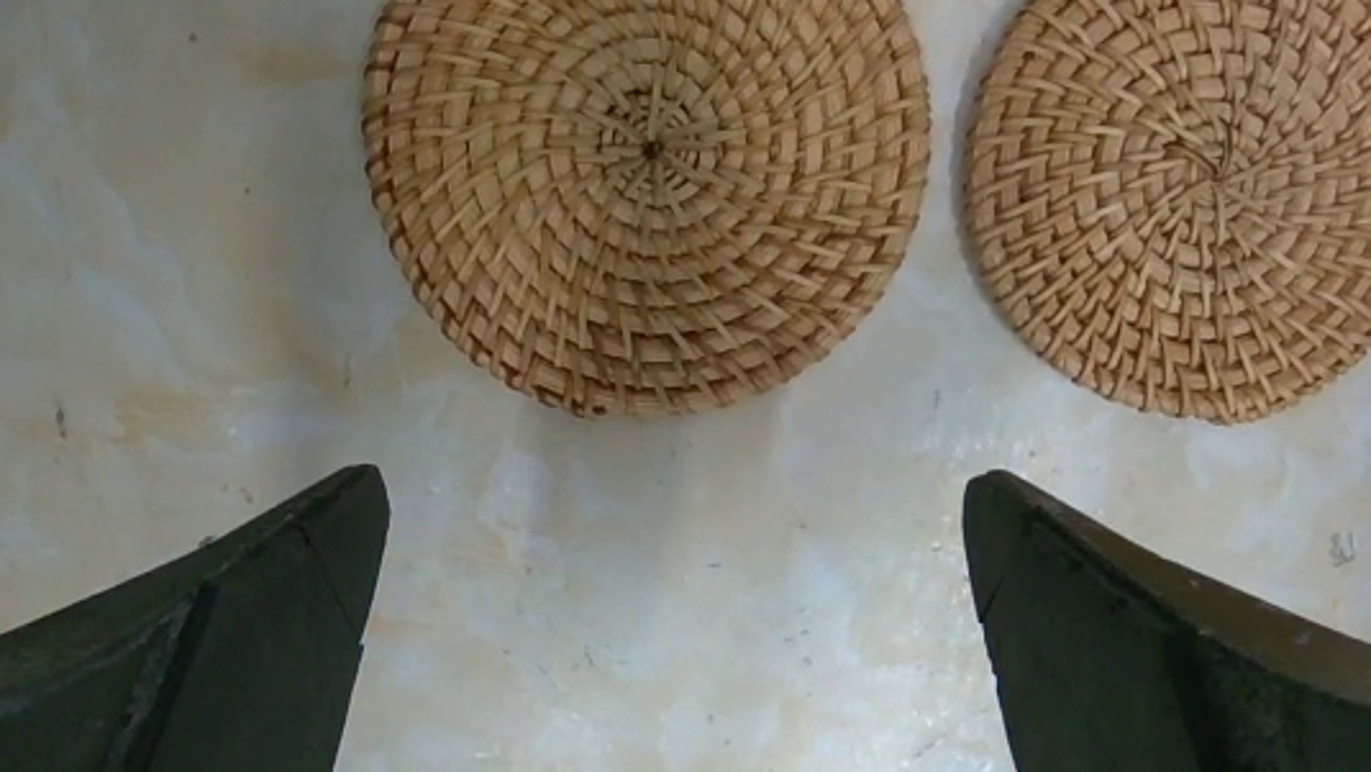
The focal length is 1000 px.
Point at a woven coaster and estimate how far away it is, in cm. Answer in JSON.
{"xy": [647, 121], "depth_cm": 18.8}
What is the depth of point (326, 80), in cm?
18.8
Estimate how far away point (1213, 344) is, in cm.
19.9
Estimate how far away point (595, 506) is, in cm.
20.1
